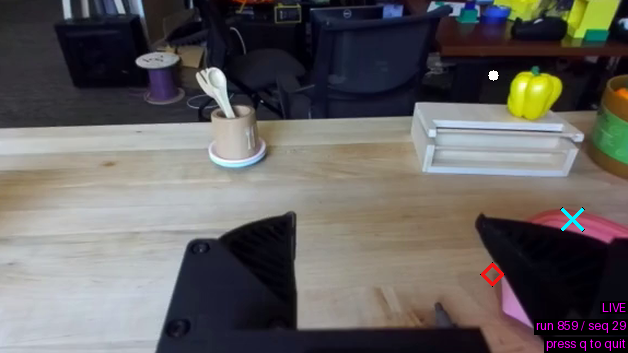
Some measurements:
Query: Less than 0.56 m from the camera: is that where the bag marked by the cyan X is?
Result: yes
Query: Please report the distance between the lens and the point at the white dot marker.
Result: 2.54 m
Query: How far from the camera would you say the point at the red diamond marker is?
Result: 0.37 m
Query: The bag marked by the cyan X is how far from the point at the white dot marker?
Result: 2.49 m
